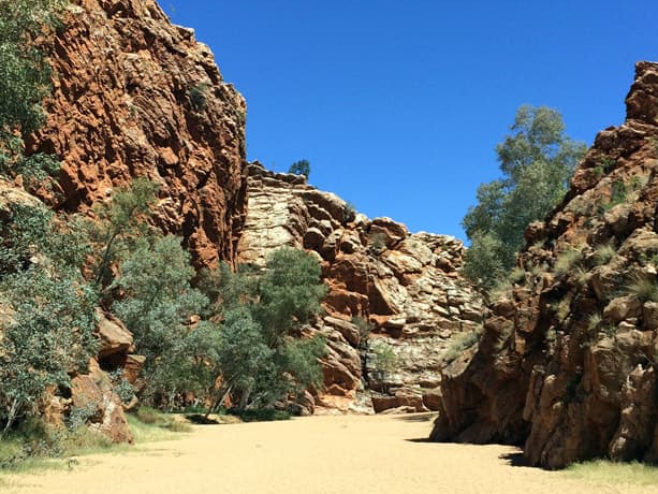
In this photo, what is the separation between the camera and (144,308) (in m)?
32.1

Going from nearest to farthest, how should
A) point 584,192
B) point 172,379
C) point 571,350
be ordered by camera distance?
point 571,350, point 584,192, point 172,379

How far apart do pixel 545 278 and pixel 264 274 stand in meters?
34.6

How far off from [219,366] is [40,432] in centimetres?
2267

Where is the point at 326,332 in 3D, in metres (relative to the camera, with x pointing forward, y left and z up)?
(56.16, 0.16, -7.51)

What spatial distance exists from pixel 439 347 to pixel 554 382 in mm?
45861

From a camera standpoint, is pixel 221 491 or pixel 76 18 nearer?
pixel 221 491

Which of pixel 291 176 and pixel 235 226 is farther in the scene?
pixel 291 176

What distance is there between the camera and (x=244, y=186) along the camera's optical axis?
56.8 metres

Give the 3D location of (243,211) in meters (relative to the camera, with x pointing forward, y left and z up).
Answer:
(57.70, 7.73, 3.26)

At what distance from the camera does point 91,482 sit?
12566mm

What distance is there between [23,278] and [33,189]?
61.2ft

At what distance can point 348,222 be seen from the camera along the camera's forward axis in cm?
6751

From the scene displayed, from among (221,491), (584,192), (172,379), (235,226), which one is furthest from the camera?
(235,226)

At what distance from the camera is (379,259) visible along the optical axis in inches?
2670

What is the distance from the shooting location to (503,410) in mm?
18398

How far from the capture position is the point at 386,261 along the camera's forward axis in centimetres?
6798

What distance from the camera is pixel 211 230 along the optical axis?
5044 centimetres

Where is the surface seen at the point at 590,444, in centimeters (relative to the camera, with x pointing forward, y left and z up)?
(1311, -545, -409)

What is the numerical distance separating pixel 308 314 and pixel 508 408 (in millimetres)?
30972

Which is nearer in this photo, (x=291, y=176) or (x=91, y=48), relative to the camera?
(x=91, y=48)

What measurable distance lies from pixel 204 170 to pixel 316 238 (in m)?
16.0

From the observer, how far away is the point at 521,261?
878 inches
